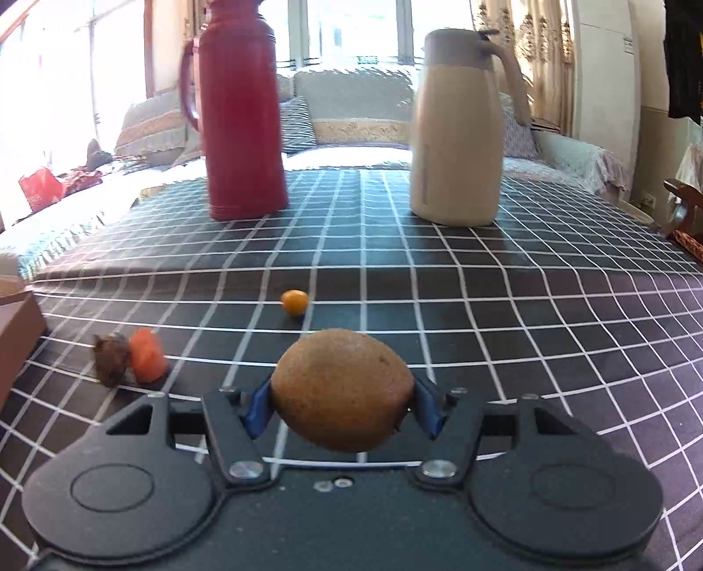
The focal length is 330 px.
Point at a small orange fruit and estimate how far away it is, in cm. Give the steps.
Location: (294, 301)
Endpoints: (280, 299), (308, 306)
Apparent size = √((308 − 280)² + (306 − 299)²) = 29 px
Real size ≈ 2.4 cm
Distance from the camera = focal length × real size ÷ apparent size = 330 × 2.4 ÷ 29 = 27.3 cm
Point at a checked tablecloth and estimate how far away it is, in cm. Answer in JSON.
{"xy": [483, 307], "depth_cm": 27.0}
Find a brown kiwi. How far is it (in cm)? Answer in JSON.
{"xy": [342, 388], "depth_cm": 10.1}
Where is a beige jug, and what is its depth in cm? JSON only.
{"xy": [457, 131], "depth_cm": 33.2}
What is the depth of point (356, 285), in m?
0.294
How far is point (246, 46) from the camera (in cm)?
33.3
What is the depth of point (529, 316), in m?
0.256
